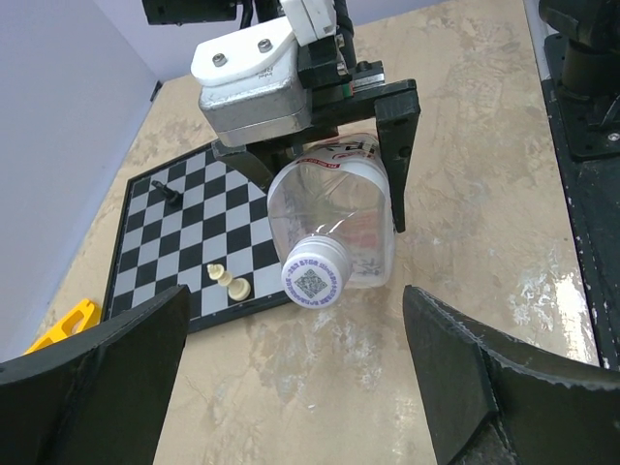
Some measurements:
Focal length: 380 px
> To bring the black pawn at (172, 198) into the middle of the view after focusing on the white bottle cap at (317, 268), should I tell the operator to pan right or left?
Left.
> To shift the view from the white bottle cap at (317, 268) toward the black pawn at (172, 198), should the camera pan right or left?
Left.
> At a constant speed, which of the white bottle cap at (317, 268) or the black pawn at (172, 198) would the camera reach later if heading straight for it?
The black pawn.
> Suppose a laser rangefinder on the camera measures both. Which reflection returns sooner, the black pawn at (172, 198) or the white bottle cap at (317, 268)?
The white bottle cap.
